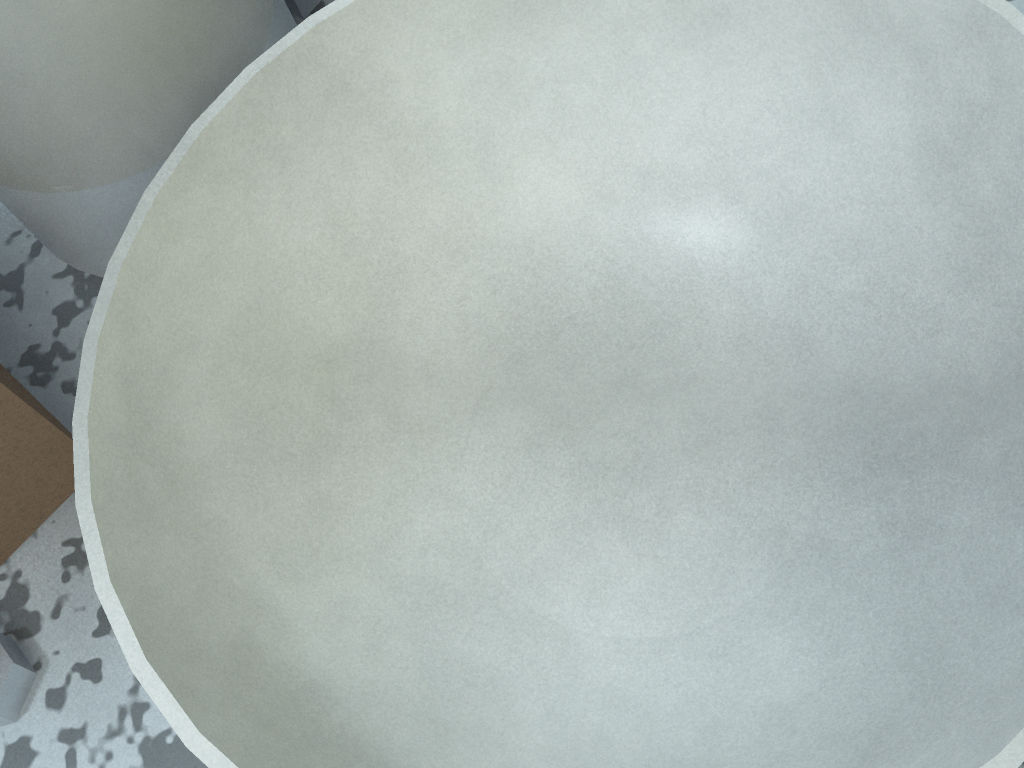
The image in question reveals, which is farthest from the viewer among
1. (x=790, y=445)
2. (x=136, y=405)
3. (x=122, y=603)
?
(x=790, y=445)

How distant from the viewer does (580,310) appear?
0.994 feet

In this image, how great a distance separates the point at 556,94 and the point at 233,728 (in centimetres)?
15.5

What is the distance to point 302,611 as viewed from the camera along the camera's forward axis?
0.263 m

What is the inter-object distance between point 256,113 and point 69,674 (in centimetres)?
13.0

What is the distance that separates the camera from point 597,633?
27.0 centimetres

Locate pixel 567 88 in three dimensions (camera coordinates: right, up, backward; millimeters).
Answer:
(12, 66, -297)

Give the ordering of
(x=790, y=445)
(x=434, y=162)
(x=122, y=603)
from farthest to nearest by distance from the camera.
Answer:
(x=434, y=162) > (x=790, y=445) > (x=122, y=603)

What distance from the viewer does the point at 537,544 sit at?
0.280m

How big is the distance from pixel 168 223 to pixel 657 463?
0.369 ft

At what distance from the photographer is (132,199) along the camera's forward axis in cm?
30.7

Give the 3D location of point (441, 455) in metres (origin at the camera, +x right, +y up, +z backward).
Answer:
(-0.016, -0.016, -0.293)

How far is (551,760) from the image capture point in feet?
0.813

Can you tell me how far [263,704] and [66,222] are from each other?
0.138 meters

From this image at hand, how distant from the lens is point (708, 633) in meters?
0.264

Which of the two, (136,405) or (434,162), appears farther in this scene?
(434,162)

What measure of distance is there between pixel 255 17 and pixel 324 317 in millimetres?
72

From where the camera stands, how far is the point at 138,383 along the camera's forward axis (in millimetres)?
259

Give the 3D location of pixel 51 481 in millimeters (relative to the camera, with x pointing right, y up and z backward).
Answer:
(-106, -22, -305)

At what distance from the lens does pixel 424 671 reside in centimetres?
26.3

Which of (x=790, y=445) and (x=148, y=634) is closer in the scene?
(x=148, y=634)

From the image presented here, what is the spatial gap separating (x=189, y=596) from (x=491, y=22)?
0.137 m
